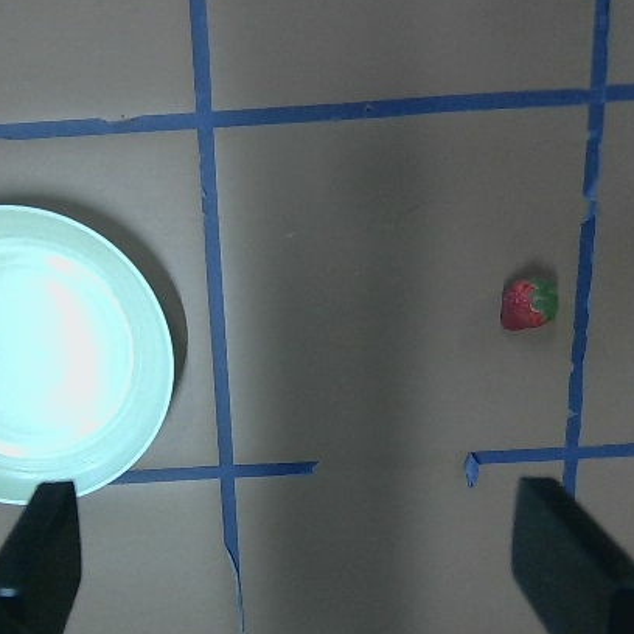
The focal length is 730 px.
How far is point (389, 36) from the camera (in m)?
0.43
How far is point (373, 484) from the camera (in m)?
0.51
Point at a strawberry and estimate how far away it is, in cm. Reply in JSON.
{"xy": [532, 296], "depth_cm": 44.4}
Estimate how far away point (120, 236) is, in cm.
46.2
